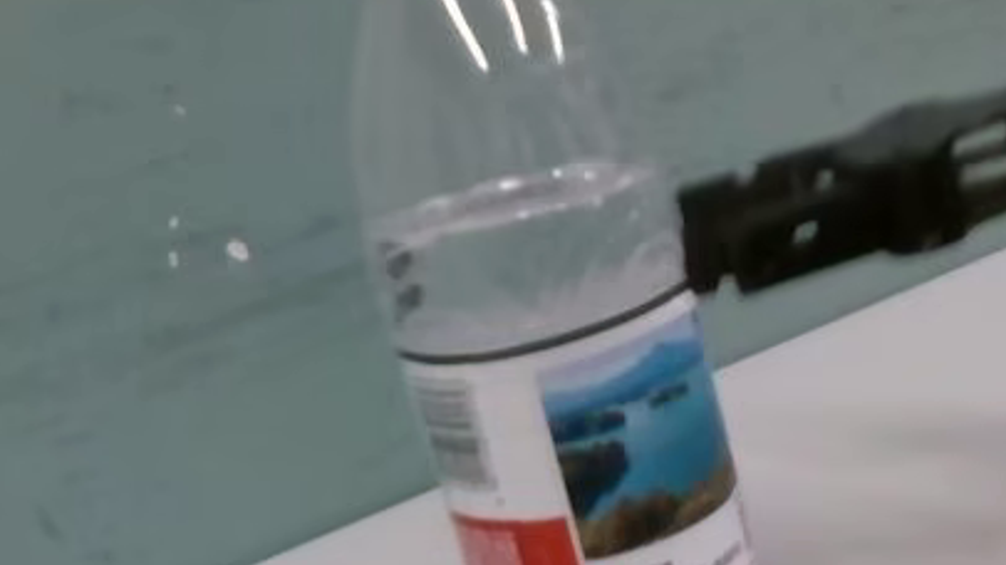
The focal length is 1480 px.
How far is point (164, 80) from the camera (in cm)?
56.8
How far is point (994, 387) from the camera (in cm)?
56.2
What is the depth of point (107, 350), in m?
0.576
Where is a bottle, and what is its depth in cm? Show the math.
Position in the image: (524, 229)
Opposite edges: (409, 382), (694, 317)
Apparent span = √((694 − 409)² + (382 − 317)²) = 292 px
Real span ≈ 5.9 cm
Depth = focal length × real span / apparent span = 1480 × 5.9 / 292 = 29.9 cm
